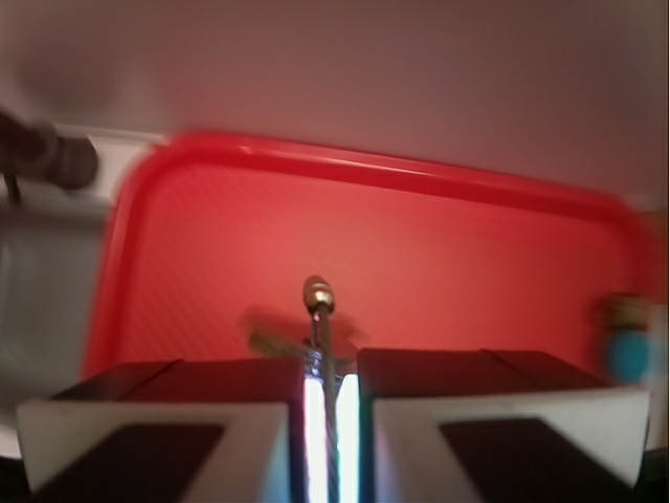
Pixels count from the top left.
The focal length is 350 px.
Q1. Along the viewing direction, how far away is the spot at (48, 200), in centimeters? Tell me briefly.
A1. Looks like 26.5 centimeters.

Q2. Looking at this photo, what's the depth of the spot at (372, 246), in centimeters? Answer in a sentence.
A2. I'd estimate 25.5 centimeters.

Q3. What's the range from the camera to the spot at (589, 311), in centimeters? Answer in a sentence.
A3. The spot at (589, 311) sits about 25.8 centimeters away.

